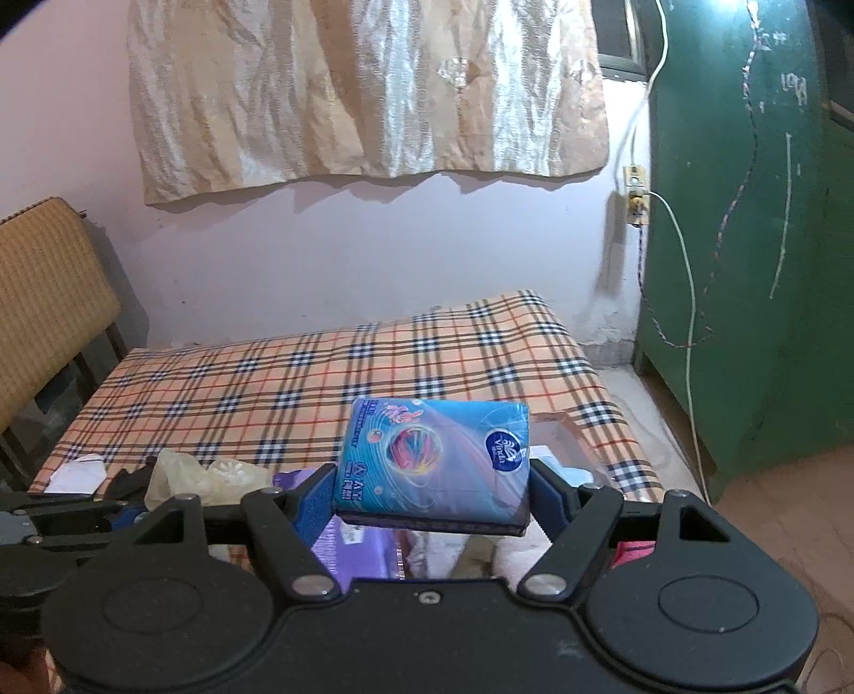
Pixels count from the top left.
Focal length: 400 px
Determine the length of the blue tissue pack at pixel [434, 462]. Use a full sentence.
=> Physically, the blue tissue pack at pixel [434, 462] is about 64mm in length.
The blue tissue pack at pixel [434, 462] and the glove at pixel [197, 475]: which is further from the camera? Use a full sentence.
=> Measured from the camera, the farther of the blue tissue pack at pixel [434, 462] and the glove at pixel [197, 475] is the glove.
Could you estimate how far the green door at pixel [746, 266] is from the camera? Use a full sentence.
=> The green door at pixel [746, 266] appears at a camera distance of 561mm.
